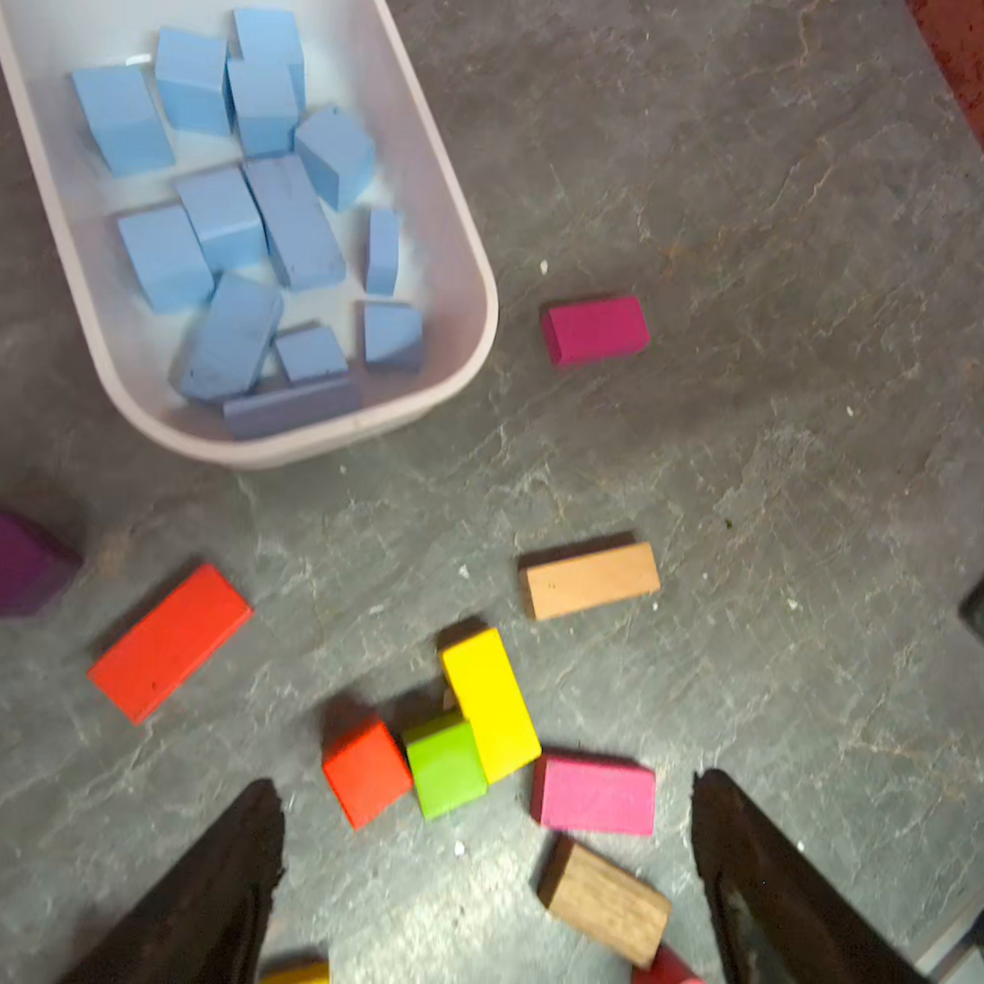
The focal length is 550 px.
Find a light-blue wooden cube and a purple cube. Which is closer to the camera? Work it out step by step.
Light-blue wooden cube: pixel (114, 90), depth ~ 25.9 cm
Purple cube: pixel (11, 565), depth ~ 21.5 cm
Depths: 21.5 < 25.9
Closer: purple cube
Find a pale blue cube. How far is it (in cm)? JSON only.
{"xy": [333, 141], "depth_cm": 28.6}
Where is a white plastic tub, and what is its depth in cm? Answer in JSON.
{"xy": [54, 35], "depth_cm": 24.9}
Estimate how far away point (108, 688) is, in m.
0.227
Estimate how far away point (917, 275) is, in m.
0.429
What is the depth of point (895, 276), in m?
0.423
